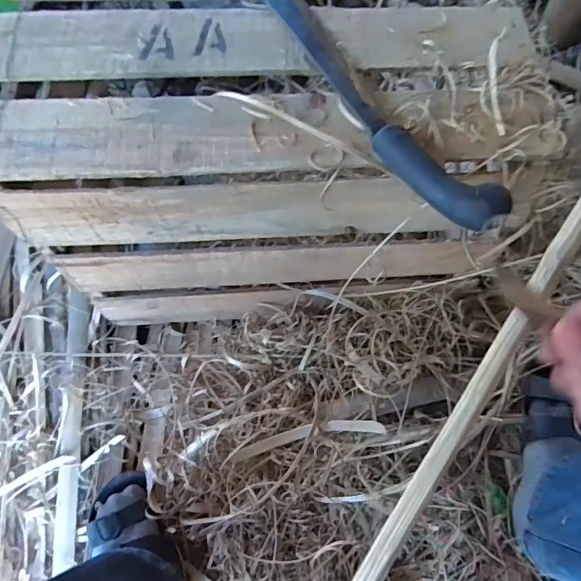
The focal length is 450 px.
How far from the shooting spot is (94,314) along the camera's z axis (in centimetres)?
78.5

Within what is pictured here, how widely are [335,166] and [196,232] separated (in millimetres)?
181

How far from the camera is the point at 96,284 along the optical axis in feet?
2.109

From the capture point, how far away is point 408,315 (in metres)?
0.663

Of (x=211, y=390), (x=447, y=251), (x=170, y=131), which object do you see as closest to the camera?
(x=170, y=131)

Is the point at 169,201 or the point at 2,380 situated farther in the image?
the point at 2,380

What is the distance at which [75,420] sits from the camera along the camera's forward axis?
70.7 centimetres

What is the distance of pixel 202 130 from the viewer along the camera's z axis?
492mm

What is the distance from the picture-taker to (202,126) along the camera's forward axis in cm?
49.4

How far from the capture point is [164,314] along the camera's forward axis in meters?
0.751

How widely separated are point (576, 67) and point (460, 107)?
770 millimetres

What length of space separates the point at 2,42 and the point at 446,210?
1.616 feet

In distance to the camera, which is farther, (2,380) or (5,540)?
(2,380)

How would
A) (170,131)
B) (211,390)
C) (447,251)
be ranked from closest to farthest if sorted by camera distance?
(170,131) < (447,251) < (211,390)

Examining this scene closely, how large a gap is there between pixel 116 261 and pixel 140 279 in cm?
5.4

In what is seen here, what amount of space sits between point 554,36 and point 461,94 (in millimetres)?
794

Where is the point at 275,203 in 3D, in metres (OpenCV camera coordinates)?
(-0.014, -0.086, 0.503)

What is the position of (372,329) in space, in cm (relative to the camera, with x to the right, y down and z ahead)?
(12.3, 6.4, 66.2)

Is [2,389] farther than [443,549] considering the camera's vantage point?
Yes

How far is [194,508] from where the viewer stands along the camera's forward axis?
25.11 inches

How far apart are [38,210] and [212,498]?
1.421ft

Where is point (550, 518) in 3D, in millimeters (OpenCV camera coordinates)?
(315, 277, 493)

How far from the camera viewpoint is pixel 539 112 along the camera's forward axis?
485 mm
